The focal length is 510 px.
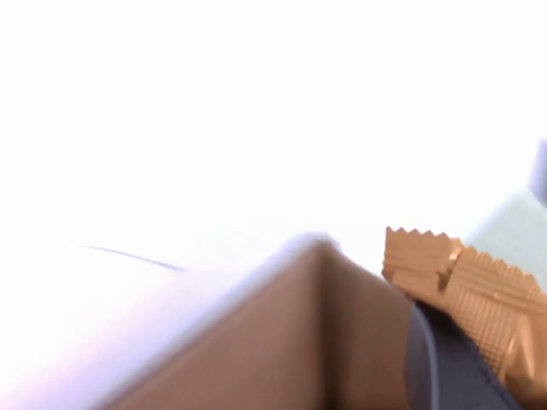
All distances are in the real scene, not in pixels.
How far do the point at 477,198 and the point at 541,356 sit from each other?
58.1 cm

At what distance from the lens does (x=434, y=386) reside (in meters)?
0.08

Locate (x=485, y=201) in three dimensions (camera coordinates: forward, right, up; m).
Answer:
(0.658, 0.271, 0.014)

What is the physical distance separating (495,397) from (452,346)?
0.61 inches

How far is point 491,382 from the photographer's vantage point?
0.08 meters

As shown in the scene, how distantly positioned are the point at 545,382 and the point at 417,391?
2.4 centimetres

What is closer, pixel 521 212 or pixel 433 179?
pixel 433 179

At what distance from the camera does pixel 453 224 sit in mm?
608

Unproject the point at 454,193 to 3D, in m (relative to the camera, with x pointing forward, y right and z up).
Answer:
(0.584, 0.206, 0.021)

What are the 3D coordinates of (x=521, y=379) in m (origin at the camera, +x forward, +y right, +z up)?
(0.100, 0.048, -0.032)

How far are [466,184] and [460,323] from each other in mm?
538

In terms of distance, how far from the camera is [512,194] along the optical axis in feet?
2.36

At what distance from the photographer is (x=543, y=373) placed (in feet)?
0.31

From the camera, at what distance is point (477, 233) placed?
678 millimetres

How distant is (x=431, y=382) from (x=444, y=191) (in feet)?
1.68

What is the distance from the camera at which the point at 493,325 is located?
0.324 feet

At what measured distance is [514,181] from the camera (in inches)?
27.94

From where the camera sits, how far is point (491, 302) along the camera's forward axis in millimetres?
99

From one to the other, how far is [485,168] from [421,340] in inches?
22.48
